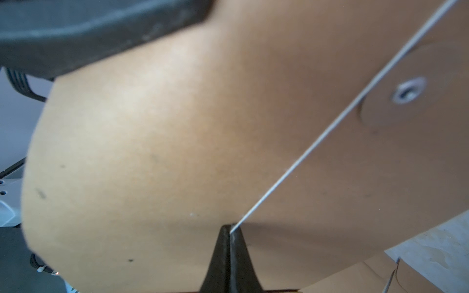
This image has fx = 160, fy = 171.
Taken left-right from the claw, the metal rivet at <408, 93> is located 6.0 centimetres right.
